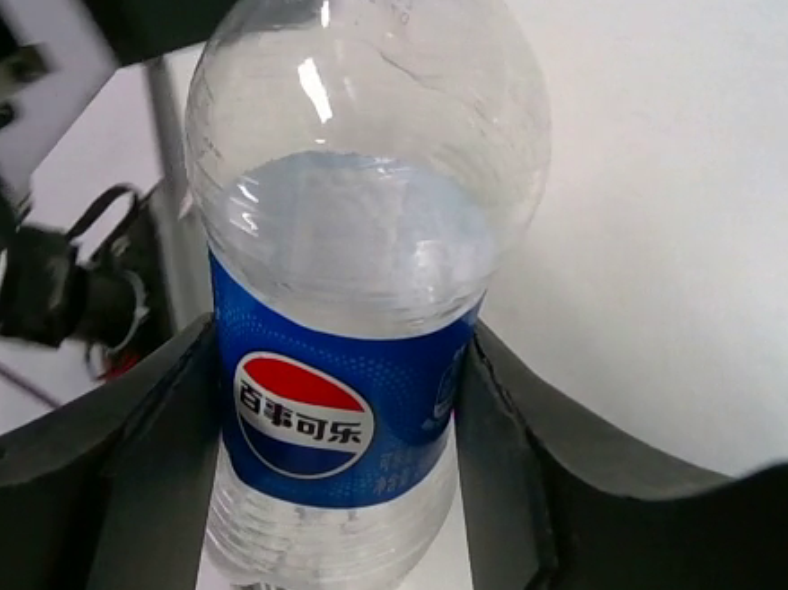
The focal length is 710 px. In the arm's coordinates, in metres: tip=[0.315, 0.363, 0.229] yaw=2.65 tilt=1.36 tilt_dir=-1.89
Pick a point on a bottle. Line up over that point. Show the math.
Bottle: at (367, 110)
Where the gripper would land: (344, 329)
Error right in the image ≈ 0.044 m
Error up in the image ≈ 0.012 m
Image right, in the arm's axes = (cos(yaw), sin(yaw)) = (cos(2.65), sin(2.65)) = (-0.882, 0.472)
Image up, in the arm's axes = (-sin(yaw), cos(yaw)) = (-0.472, -0.882)
Move = error right * image right + error up * image up = 0.044 * (-0.882, 0.472) + 0.012 * (-0.472, -0.882) = (-0.044, 0.010) m
Goal = tip + move = (0.315, 0.363) + (-0.044, 0.010) = (0.271, 0.373) m
Length of the move = sqrt((-0.044)^2 + 0.010^2) = 0.045 m
Lined up already (within 0.02 m)? 0.045 >= 0.02, so no
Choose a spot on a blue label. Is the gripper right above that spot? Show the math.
Blue label: at (334, 420)
Where the gripper would land: (344, 329)
Error right in the image ≈ 0.015 m
Error up in the image ≈ -0.023 m
Image right, in the arm's axes = (cos(yaw), sin(yaw)) = (cos(2.65), sin(2.65)) = (-0.882, 0.472)
Image up, in the arm's axes = (-sin(yaw), cos(yaw)) = (-0.472, -0.882)
Move = error right * image right + error up * image up = 0.015 * (-0.882, 0.472) + (-0.023) * (-0.472, -0.882) = (-0.002, 0.027) m
Goal = tip + move = (0.315, 0.363) + (-0.002, 0.027) = (0.313, 0.390) m
Length of the move = sqrt((-0.002)^2 + 0.027^2) = 0.027 m
Lined up (within 0.02 m)? 0.027 >= 0.02, so no
